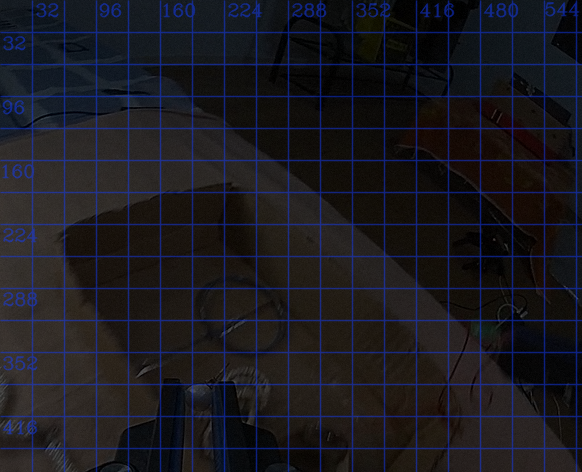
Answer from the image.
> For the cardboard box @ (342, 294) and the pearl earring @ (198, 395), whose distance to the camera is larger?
cardboard box
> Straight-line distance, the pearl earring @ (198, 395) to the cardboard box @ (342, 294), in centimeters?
21
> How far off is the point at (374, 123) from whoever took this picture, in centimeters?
197
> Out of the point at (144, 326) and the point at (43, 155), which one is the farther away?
point at (43, 155)
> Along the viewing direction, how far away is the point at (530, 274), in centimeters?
141
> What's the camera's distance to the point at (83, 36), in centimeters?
87
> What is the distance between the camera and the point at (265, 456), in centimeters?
8
